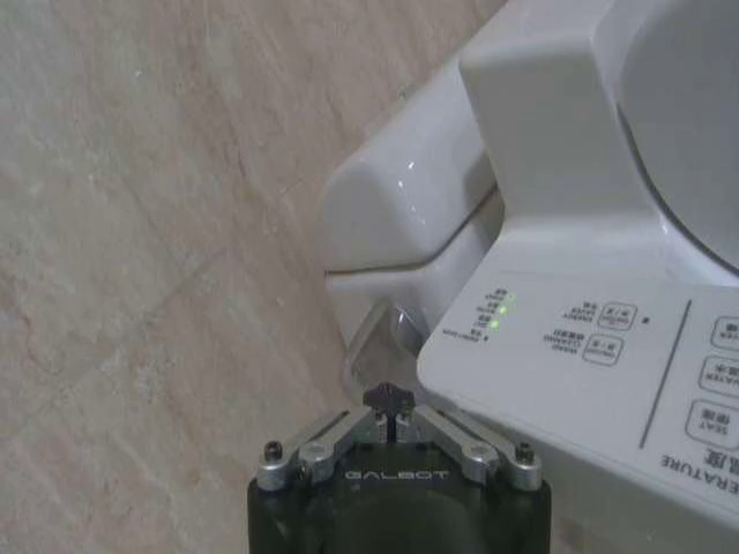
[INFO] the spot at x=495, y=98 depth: 19.9 centimetres.
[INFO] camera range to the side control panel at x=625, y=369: 13.9 centimetres.
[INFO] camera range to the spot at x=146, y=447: 32.2 centimetres.
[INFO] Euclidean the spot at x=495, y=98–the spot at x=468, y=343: 9.9 centimetres.
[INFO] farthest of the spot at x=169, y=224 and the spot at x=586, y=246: The spot at x=169, y=224.
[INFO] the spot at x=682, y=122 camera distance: 14.9 centimetres.
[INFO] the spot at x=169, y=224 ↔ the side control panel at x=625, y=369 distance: 34.7 centimetres.
